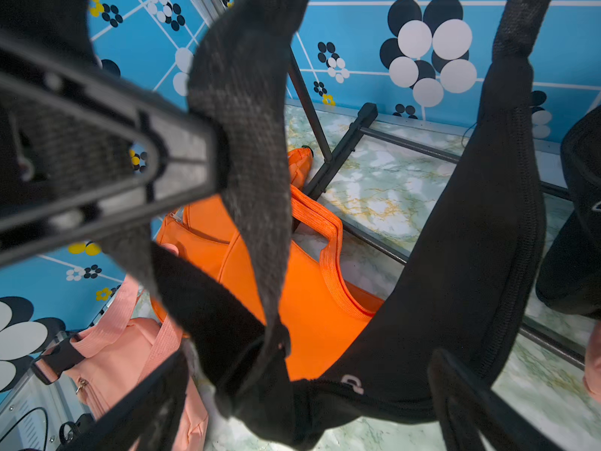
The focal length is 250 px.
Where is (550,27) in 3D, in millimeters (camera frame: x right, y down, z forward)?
(313, -232, 307)

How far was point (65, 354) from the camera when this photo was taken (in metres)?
0.39

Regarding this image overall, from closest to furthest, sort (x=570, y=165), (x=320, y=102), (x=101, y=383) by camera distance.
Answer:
(x=570, y=165) → (x=101, y=383) → (x=320, y=102)

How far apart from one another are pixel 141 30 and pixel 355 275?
24.00 inches

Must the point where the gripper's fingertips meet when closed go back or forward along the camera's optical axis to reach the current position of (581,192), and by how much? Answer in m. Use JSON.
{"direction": "forward", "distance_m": 0.129}

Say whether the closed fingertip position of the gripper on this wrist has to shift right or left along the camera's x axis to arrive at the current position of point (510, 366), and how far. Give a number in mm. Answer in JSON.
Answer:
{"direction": "right", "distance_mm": 241}

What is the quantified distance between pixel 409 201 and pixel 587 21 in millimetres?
275

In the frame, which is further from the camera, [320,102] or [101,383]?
[320,102]

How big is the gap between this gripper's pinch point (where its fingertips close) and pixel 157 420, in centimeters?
5.1

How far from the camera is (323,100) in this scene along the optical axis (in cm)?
61.0

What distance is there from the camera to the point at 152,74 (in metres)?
0.55

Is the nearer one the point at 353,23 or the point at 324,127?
the point at 353,23

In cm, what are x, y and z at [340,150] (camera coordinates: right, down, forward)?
(8.0, -13.8, 49.0)

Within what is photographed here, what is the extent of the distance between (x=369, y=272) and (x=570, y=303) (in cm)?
21.4

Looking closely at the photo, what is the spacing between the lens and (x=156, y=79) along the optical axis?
55.5cm

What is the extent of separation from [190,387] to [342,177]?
0.41 m

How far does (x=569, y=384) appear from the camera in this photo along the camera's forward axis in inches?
10.61

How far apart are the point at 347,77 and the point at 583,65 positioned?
1.151 feet

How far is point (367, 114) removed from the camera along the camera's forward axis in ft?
1.67

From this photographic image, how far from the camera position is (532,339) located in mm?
292

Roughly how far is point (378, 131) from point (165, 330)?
491 millimetres

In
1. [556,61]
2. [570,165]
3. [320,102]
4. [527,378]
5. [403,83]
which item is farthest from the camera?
[320,102]

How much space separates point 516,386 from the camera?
0.28 meters

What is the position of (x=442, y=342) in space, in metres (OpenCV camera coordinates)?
(0.083, 0.064, 0.147)

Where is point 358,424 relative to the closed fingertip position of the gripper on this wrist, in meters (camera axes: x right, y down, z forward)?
(0.070, 0.178, 0.216)

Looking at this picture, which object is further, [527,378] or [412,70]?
[412,70]

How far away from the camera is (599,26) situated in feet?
0.93
